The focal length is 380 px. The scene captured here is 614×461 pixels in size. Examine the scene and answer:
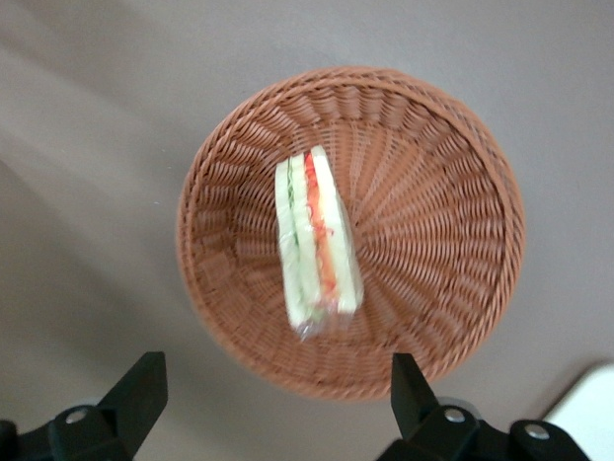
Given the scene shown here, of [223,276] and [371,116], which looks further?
[223,276]

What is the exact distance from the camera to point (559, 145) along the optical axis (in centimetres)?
34.4

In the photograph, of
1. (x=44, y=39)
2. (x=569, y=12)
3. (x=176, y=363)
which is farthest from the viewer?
(x=176, y=363)

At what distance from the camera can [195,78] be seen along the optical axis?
0.356m

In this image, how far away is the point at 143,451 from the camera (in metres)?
0.455

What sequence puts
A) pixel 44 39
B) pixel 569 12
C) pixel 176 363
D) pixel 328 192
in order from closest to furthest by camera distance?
pixel 328 192 → pixel 569 12 → pixel 44 39 → pixel 176 363

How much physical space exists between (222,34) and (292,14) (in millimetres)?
65

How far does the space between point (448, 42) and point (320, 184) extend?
0.566 feet

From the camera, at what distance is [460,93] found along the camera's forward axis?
1.115 ft

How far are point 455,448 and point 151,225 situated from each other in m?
0.363

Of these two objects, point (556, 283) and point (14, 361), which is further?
point (14, 361)

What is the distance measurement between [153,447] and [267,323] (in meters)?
0.231

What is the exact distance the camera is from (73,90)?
0.368m

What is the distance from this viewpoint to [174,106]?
36.3cm

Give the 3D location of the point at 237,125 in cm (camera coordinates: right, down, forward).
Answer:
(-5.5, -8.3, 30.7)

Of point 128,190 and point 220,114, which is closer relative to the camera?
point 220,114

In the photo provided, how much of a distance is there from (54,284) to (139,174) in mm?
161

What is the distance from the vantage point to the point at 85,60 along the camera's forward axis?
14.19 inches

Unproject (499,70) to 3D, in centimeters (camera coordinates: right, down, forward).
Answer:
(16.9, -14.0, 33.4)

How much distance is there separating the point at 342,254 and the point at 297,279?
0.037 meters

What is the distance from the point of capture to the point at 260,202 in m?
0.365

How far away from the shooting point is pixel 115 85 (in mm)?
363

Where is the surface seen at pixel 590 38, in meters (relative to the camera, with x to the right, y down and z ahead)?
(0.240, -0.163, 0.323)
